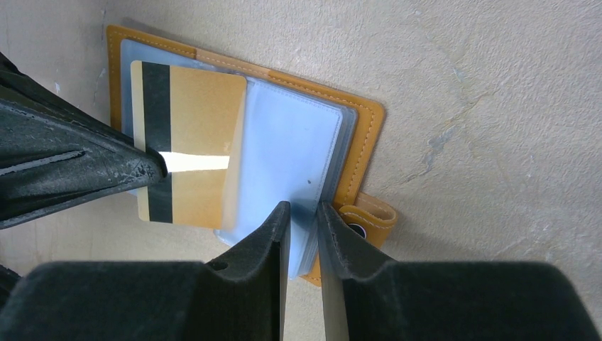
The distance between the camera and pixel <48, 118> comes out to 0.13 m.
The z-distance from the camera to pixel <473, 249> is 0.13 m.
Along the camera's viewing axis, pixel <101, 181> is 0.15 m out.
Of pixel <422, 69> and pixel <241, 83>, the more remote from the camera is pixel <241, 83>.
Of pixel <403, 106> and pixel <155, 149>, the one farther from the camera is pixel <155, 149>.
The estimated distance from pixel <101, 181> to pixel <155, 149> is 0.03 m.
